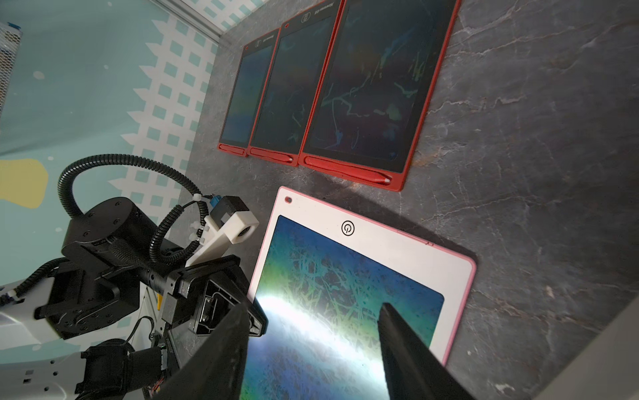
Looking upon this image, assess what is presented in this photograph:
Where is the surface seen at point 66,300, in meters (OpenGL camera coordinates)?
(-0.274, -0.110, -0.247)

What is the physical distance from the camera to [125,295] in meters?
0.274

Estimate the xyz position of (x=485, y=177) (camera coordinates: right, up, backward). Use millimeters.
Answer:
(119, 11, -156)

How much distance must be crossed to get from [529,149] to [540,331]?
101 millimetres

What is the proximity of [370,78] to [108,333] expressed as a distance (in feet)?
3.105

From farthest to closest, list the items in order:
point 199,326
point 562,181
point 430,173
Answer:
point 199,326 → point 430,173 → point 562,181

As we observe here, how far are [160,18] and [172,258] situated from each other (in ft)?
2.206

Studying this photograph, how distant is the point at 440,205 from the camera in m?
0.172

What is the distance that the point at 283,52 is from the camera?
375 millimetres

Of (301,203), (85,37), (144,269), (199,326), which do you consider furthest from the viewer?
(85,37)

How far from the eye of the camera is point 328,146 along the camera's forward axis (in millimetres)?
263

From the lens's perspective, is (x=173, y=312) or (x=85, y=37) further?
(x=85, y=37)

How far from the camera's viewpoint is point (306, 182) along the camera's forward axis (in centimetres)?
28.1

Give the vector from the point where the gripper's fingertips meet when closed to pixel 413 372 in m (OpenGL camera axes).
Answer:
(0.028, 0.004, 0.032)

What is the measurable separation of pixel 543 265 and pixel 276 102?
35.0cm

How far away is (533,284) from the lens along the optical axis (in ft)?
0.429

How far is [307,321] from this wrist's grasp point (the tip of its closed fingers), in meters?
0.124

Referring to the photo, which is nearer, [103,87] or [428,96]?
[428,96]

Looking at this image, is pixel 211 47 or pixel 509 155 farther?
pixel 211 47

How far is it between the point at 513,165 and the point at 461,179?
0.030 metres

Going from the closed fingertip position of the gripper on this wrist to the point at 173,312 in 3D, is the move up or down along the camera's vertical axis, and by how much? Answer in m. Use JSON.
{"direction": "down", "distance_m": 0.064}

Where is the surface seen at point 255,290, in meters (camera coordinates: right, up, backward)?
(-0.065, -0.099, -0.246)

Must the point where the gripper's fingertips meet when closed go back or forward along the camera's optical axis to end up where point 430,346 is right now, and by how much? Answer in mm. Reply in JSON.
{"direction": "forward", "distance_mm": 55}

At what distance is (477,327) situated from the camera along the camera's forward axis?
0.475 feet

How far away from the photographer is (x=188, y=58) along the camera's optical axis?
26.55 inches

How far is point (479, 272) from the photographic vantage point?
0.149 metres

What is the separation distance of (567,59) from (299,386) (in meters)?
0.302
